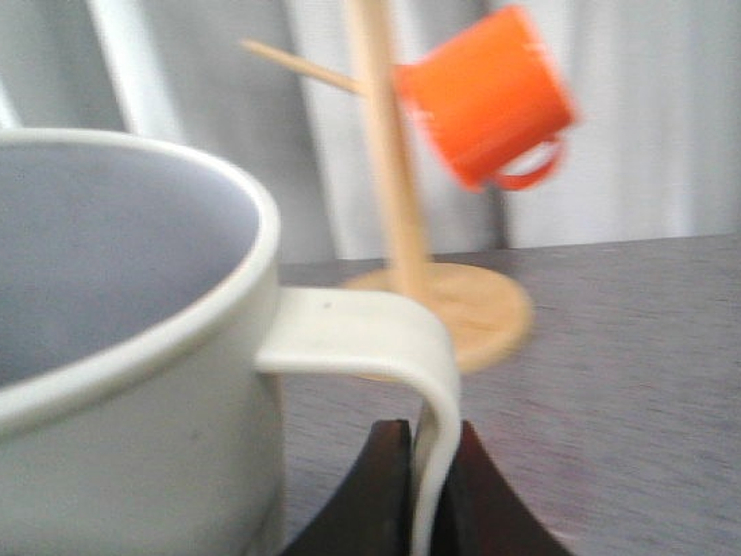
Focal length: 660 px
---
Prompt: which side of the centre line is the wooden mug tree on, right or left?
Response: right

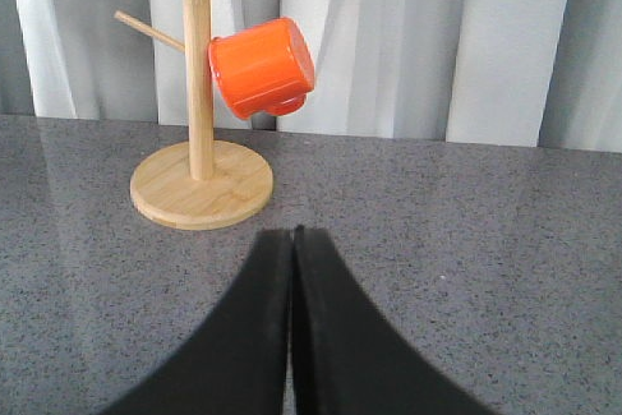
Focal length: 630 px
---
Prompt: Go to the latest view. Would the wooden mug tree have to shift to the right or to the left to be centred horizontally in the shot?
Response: right

